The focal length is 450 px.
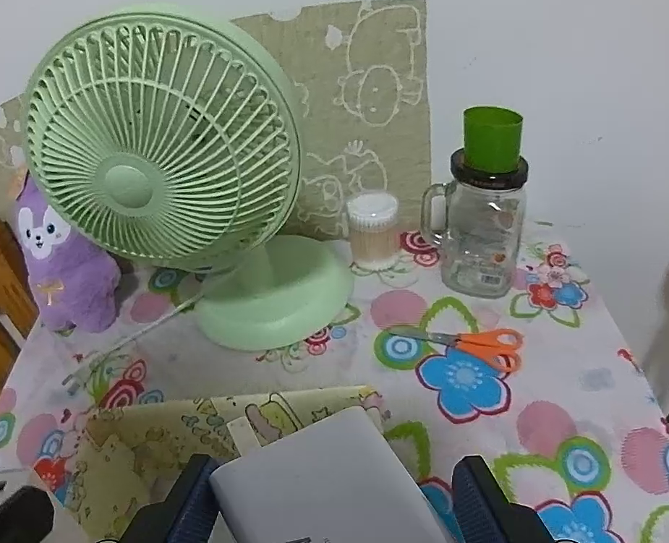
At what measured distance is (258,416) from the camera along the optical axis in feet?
0.869

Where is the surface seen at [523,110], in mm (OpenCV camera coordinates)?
(217, -197, 468)

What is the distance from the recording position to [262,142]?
0.267m

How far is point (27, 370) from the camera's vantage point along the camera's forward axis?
0.449 metres

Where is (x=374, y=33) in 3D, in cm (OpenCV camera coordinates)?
(4.0, -25.0, 41.6)

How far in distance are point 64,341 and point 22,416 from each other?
0.116m

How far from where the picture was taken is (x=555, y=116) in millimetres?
472

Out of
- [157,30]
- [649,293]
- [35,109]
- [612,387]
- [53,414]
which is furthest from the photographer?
[649,293]

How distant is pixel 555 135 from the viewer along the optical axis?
48.7 centimetres

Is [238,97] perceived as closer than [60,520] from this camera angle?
No

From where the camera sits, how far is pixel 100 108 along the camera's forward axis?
236 mm

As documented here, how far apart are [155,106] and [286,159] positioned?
3.59 inches

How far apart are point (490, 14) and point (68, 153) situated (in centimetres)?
41.6

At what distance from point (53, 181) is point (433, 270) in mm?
386

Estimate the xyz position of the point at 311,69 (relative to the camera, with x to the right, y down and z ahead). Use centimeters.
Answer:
(-2.4, -21.6, 43.8)

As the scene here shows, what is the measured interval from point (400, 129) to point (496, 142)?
0.521 feet

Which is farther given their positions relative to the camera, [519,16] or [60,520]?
[519,16]

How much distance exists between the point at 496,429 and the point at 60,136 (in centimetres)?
39.1

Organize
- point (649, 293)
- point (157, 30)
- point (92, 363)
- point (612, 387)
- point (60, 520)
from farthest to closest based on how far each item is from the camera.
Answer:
1. point (649, 293)
2. point (92, 363)
3. point (612, 387)
4. point (157, 30)
5. point (60, 520)

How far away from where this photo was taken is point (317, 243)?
0.517 m

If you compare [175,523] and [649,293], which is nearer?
[175,523]

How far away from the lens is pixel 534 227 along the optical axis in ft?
1.756

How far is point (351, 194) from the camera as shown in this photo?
0.532 meters
